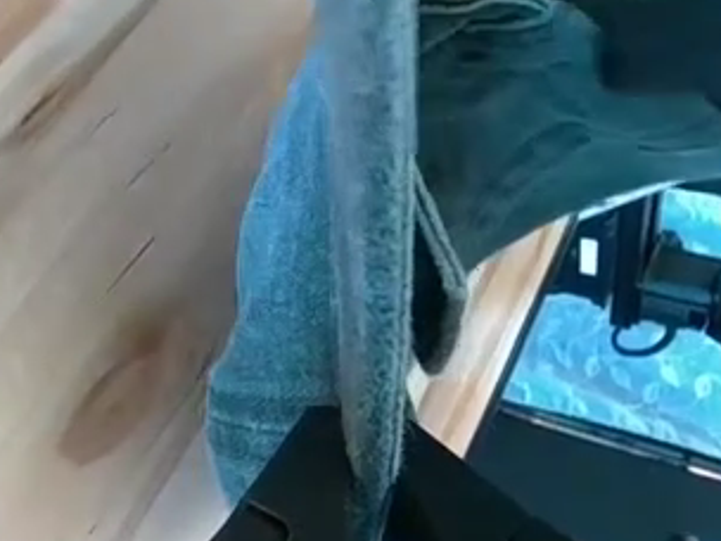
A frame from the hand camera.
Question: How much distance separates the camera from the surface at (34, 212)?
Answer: about 0.120 m

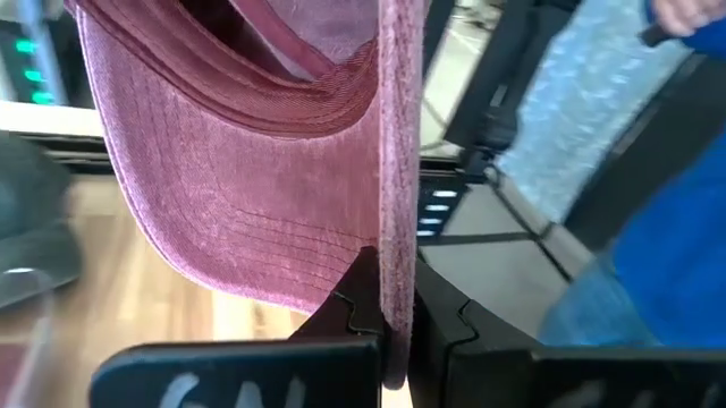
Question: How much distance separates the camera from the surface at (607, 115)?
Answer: about 1.975 m

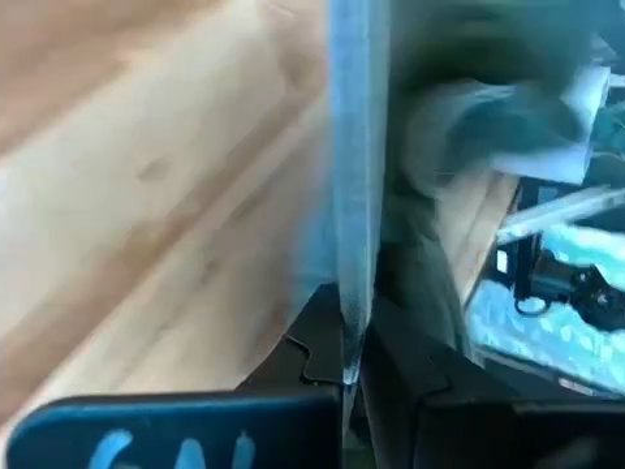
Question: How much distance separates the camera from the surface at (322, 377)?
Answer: about 0.062 m

